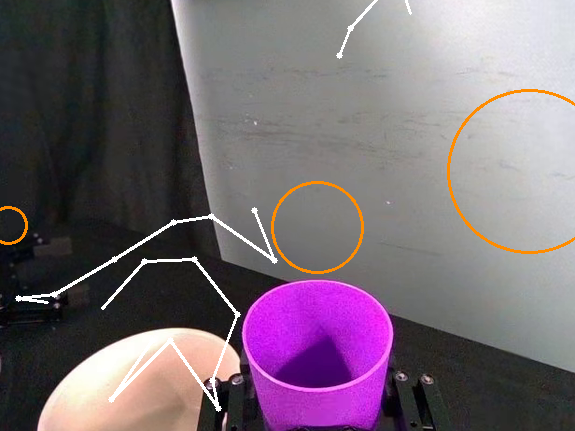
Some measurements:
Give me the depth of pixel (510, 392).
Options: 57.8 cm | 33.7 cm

33.7 cm

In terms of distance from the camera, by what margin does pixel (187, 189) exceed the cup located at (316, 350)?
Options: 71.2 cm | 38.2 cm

71.2 cm

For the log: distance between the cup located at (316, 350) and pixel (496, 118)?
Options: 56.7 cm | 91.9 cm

56.7 cm

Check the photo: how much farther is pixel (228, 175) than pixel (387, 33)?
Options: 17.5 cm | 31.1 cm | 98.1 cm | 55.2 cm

31.1 cm

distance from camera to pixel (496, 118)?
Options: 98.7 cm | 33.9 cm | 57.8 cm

57.8 cm

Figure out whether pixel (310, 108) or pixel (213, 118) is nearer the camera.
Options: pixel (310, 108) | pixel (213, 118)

pixel (310, 108)

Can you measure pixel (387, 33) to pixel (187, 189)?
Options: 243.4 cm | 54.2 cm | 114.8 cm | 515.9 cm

54.2 cm

